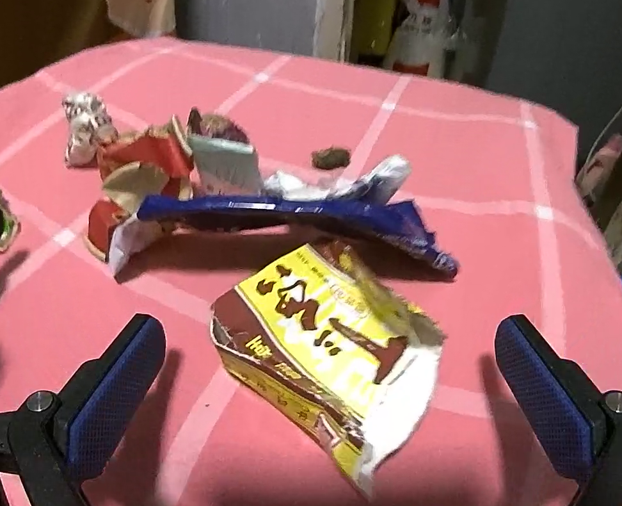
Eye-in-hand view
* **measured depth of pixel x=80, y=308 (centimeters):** 14
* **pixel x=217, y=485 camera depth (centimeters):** 10
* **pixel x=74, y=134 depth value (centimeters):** 19
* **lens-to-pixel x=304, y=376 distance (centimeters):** 11
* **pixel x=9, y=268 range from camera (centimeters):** 14
